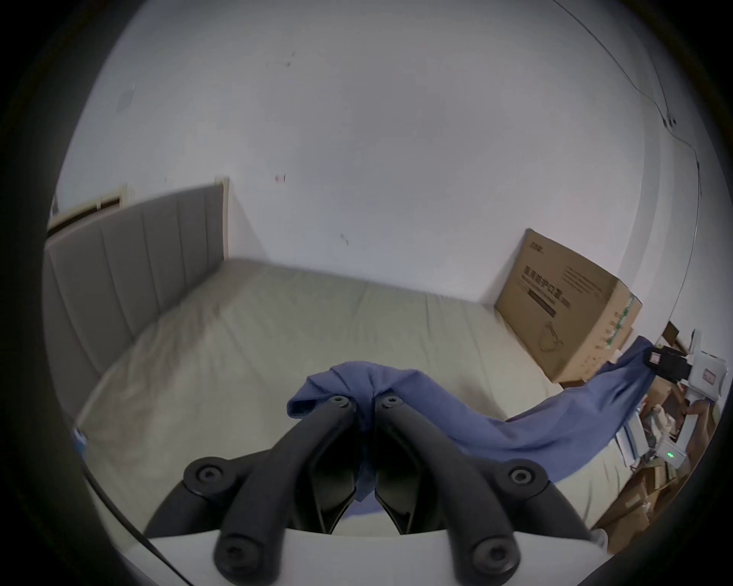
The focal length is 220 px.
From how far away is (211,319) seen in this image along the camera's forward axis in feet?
1.801

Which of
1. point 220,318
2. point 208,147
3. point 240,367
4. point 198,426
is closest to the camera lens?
point 198,426

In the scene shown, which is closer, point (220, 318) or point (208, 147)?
point (220, 318)

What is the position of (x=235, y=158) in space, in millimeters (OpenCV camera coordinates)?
(-582, -602, 720)

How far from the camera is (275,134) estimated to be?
0.693 meters

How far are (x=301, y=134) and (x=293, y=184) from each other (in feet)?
0.722

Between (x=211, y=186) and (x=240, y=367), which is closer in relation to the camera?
(x=240, y=367)

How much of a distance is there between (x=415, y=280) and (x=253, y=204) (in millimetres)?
854

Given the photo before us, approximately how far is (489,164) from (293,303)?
103.2cm

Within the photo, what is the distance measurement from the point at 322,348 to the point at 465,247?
0.819 m

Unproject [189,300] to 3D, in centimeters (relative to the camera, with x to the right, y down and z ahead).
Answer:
(-62.4, 2.3, 59.5)

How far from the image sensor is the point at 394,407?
84mm

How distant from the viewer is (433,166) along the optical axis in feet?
2.598

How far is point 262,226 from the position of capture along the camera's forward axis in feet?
2.927

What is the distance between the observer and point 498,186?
82.4 cm

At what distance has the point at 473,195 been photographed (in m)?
0.852

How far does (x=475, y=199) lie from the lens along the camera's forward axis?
33.92 inches

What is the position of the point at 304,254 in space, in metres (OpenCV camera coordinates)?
(-0.293, -0.182, 0.971)

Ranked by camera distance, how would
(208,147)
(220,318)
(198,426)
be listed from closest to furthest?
(198,426) → (220,318) → (208,147)

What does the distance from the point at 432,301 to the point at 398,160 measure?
2.134ft

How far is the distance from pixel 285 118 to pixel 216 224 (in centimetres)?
54.0

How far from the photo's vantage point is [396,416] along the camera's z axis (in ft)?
0.256
